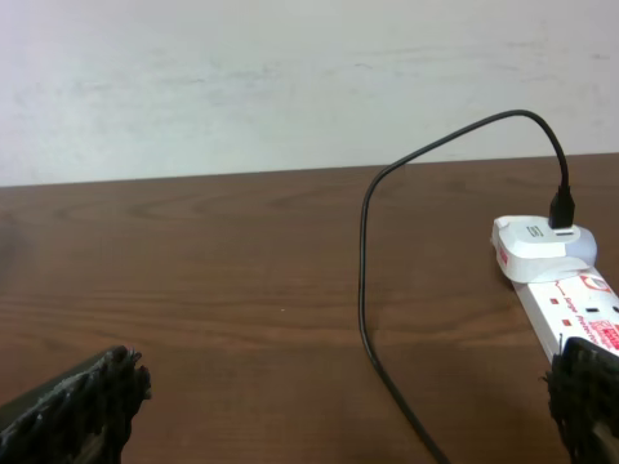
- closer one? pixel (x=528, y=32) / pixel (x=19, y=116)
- Pixel (x=528, y=32), it seems.
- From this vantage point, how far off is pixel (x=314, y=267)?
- 40.7 centimetres, roughly.
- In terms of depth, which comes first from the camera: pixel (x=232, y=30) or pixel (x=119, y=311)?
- Pixel (x=119, y=311), by the look of it.
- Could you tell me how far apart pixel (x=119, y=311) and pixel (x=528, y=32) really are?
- Roughly 55.9 centimetres.
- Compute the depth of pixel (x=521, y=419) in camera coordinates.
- Its depth is about 24.9 centimetres.
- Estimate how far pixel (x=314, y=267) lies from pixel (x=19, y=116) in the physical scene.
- It comes to 52.0 centimetres.
